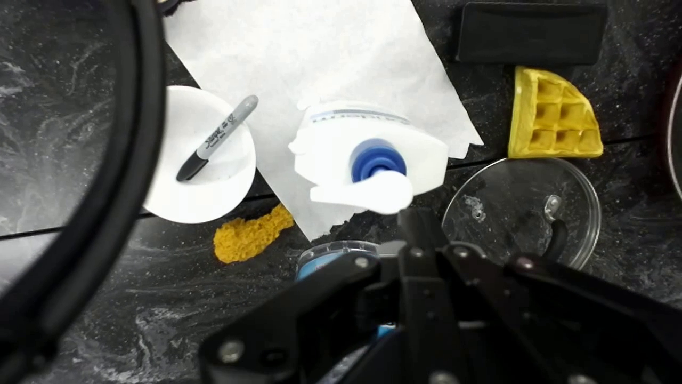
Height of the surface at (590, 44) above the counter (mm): 28
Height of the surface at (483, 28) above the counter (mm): 27
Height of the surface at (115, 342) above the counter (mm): 0
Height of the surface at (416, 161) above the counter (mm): 145
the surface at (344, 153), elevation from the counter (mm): 143
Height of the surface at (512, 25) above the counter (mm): 28
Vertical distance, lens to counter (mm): 377
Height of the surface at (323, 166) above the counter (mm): 143
